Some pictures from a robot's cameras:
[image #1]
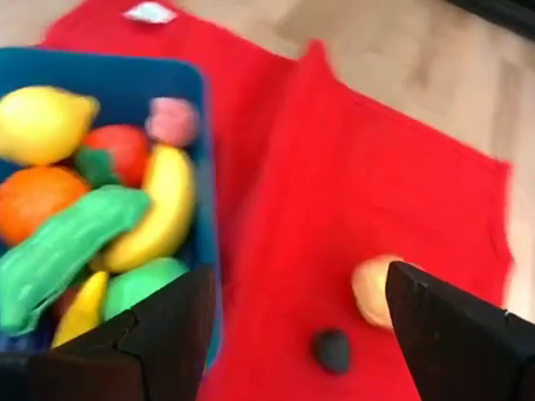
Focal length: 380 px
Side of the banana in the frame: left.
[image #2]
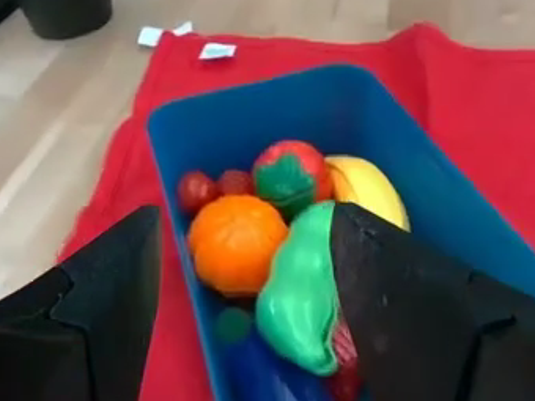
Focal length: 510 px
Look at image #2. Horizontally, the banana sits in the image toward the right.
